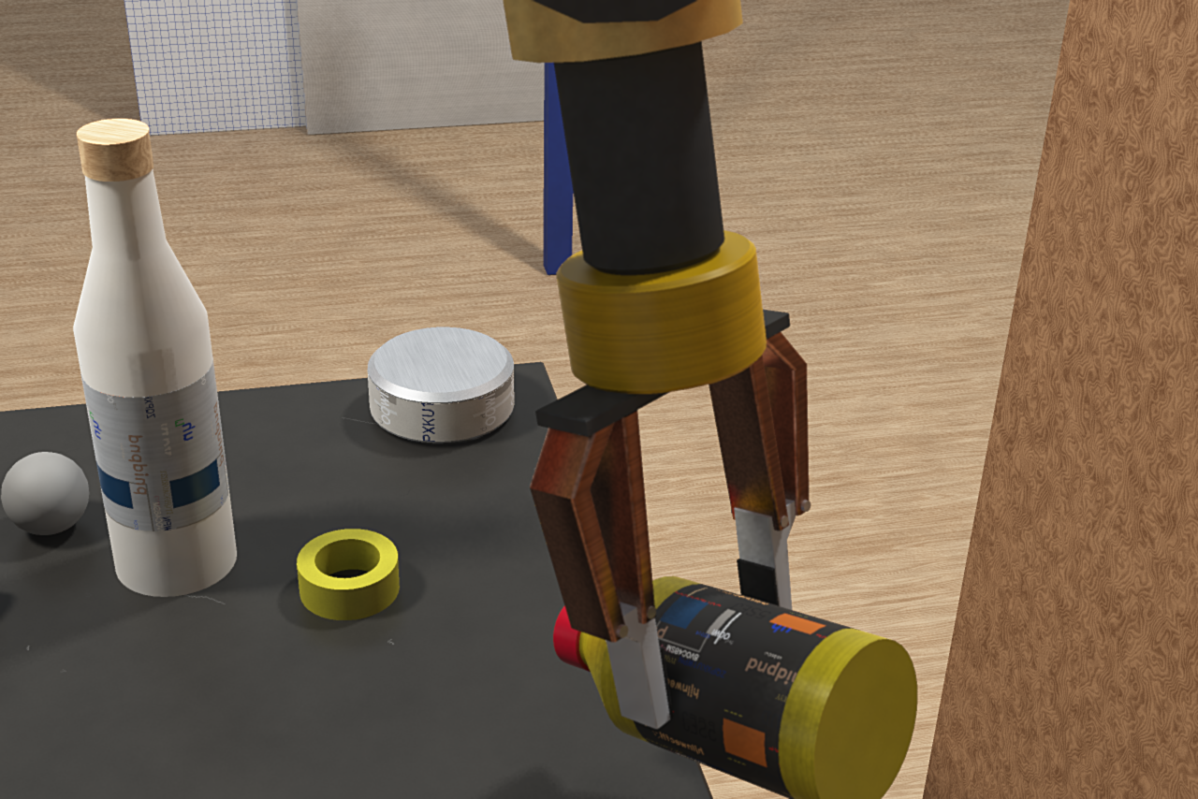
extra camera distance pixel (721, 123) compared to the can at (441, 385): 258.6 centimeters.
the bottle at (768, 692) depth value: 53.9 centimeters.
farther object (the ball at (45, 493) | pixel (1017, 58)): Pixel (1017, 58).
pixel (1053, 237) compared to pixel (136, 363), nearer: Pixel (136, 363).
